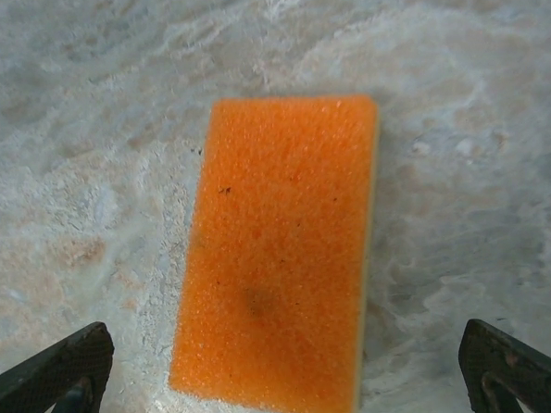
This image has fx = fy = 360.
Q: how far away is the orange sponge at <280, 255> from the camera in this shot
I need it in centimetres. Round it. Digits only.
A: 13
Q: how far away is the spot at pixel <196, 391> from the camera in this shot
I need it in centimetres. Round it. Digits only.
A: 13
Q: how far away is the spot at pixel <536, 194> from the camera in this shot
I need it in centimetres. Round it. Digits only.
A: 13
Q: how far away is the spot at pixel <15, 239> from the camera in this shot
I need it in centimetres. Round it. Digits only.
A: 19
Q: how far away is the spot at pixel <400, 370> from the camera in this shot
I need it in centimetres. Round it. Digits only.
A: 13
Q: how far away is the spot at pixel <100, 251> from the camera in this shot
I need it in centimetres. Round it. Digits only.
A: 18
